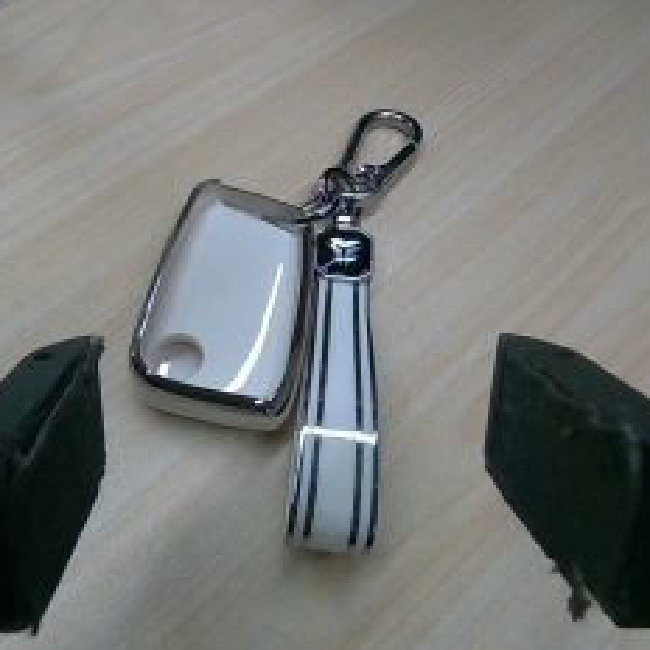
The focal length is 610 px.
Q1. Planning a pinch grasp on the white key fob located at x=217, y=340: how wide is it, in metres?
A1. about 0.041 m

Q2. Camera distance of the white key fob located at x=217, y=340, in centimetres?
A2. about 15.0 cm

